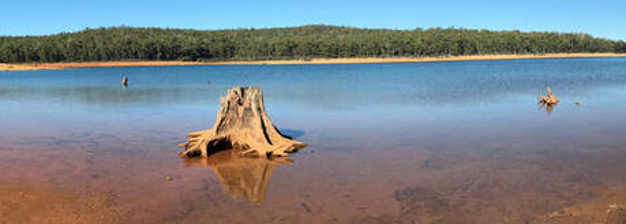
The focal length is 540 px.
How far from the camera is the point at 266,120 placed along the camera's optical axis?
1182 cm

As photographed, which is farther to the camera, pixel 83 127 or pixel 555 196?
pixel 83 127

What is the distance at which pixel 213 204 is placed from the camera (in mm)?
7303

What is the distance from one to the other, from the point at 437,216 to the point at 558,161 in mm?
4566

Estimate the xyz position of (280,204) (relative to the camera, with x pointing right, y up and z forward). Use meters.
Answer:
(-0.48, -1.27, 7.37)

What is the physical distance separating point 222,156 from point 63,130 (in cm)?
599

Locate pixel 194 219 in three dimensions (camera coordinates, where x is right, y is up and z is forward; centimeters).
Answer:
(-150, -135, 657)

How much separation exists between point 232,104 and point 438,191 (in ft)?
17.6

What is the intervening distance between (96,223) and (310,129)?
9.14 meters

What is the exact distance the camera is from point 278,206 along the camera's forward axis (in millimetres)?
7230

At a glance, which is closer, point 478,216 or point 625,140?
point 478,216

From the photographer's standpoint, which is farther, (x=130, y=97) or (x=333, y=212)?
(x=130, y=97)

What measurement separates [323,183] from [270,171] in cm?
134

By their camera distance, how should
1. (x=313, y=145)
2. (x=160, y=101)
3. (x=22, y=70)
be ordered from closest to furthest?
1. (x=313, y=145)
2. (x=160, y=101)
3. (x=22, y=70)

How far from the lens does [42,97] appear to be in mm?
26593

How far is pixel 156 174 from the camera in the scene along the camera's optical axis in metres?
8.97

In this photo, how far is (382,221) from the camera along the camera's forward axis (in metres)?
6.64

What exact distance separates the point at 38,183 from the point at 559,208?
752cm

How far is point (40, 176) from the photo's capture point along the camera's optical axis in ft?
27.8

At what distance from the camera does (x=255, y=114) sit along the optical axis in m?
11.7

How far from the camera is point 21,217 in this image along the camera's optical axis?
630cm

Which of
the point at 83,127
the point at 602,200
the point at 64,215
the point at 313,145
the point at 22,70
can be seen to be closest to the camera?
the point at 64,215

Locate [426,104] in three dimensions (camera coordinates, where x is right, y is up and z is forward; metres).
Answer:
(4.42, 0.29, 22.01)
